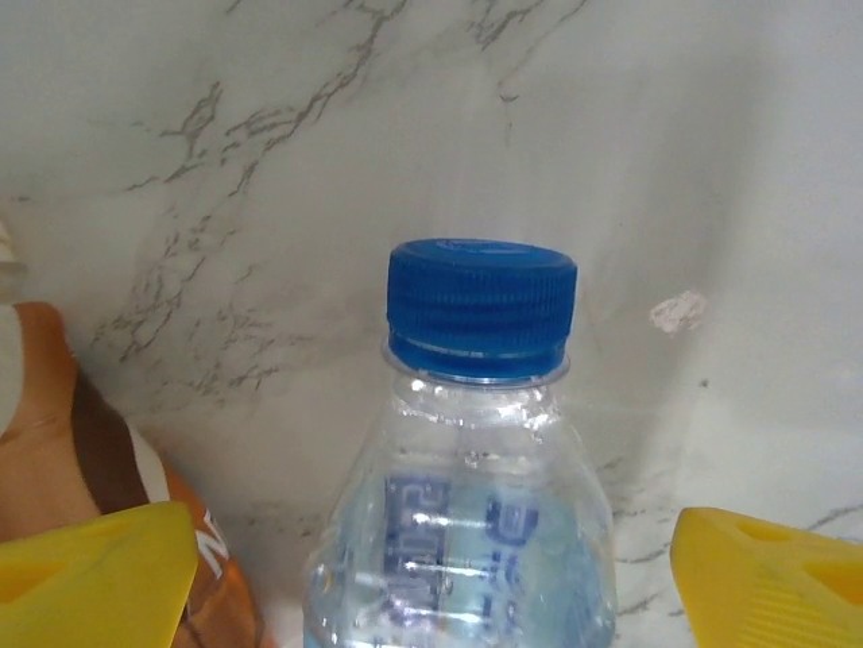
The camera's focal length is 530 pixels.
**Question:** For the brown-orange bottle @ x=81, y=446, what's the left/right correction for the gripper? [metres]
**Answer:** Looks like 0.07 metres to the left.

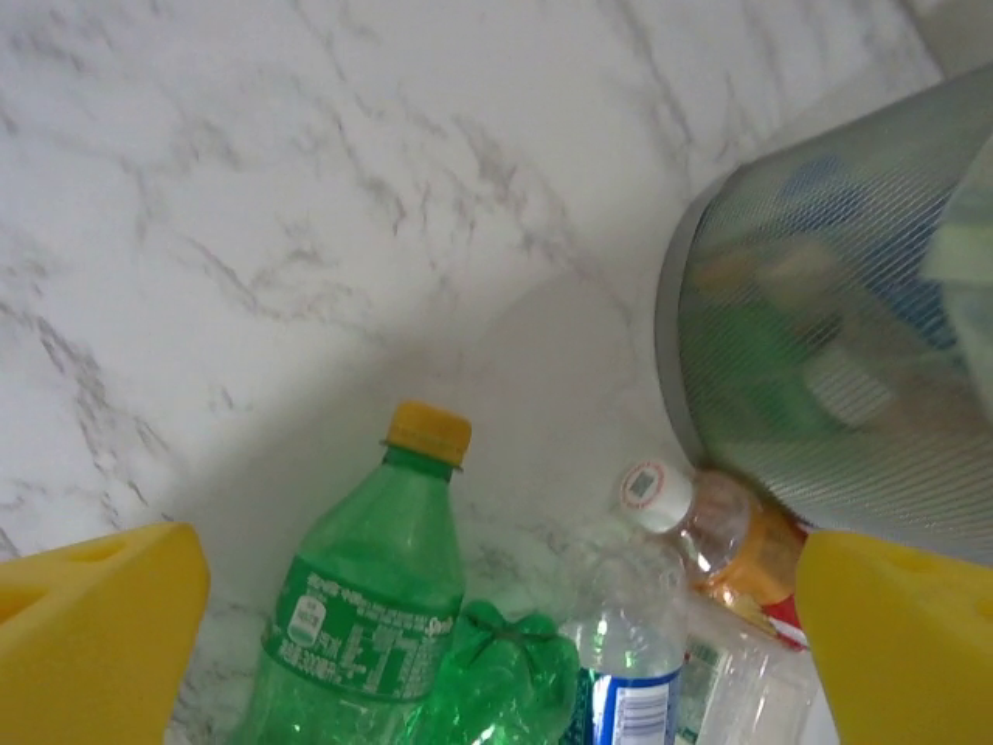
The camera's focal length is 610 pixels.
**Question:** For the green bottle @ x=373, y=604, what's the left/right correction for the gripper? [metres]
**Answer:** Looks like 0.04 metres to the left.

